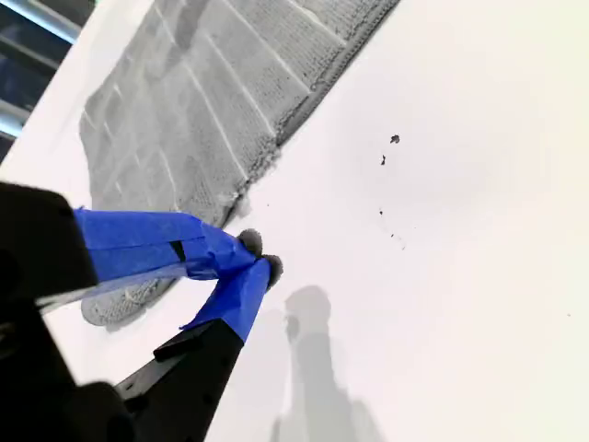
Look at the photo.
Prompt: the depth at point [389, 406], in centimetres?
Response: About 12.9 centimetres

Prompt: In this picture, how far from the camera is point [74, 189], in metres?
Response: About 0.429 metres

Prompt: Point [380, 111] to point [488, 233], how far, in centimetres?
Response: About 7.0 centimetres

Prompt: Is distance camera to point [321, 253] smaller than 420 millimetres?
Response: Yes

